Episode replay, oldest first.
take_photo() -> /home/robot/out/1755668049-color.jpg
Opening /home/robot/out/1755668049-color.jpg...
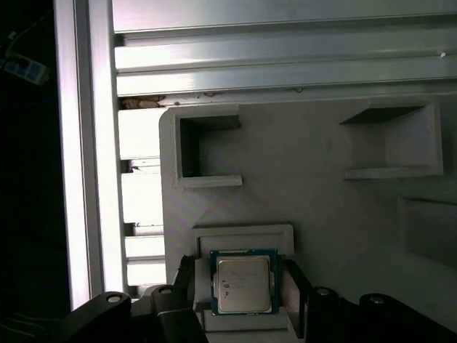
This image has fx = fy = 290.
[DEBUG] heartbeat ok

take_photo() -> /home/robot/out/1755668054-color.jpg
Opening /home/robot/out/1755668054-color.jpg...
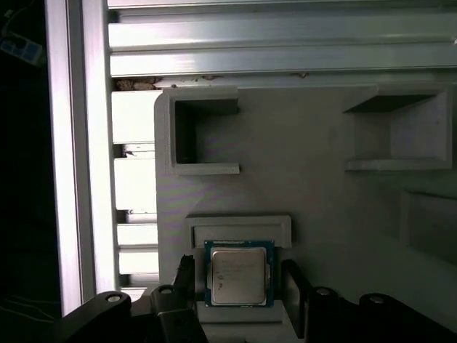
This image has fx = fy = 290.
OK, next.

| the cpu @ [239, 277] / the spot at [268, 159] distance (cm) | 6.7 |
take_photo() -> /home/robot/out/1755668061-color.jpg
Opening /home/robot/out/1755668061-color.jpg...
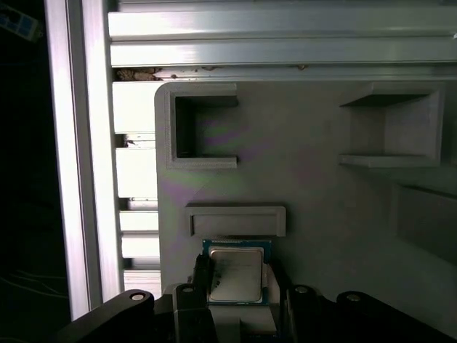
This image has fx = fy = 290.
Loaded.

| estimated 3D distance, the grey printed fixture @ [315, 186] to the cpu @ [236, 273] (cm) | 6.8 |
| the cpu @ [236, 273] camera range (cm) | 15.6 |
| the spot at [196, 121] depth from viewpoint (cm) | 17.0 |
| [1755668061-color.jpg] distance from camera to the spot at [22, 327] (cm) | 108.7 |
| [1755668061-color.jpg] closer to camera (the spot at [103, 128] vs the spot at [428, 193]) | spot at [428, 193] |
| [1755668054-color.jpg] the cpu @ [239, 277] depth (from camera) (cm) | 15.3 |
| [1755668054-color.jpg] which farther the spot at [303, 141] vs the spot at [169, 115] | spot at [303, 141] |
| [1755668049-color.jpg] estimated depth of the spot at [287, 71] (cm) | 18.1 |
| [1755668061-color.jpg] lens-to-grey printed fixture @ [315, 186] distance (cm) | 17.2 |
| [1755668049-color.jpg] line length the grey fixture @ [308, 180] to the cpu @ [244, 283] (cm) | 7.0 |
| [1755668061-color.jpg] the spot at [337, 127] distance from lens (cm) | 16.8 |
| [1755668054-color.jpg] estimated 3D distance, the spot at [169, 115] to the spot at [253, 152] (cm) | 5.8 |
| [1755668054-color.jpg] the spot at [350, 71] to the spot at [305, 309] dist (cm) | 13.6 |
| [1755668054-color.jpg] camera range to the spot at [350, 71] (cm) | 17.2 |
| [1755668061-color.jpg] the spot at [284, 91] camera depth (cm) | 16.8 |
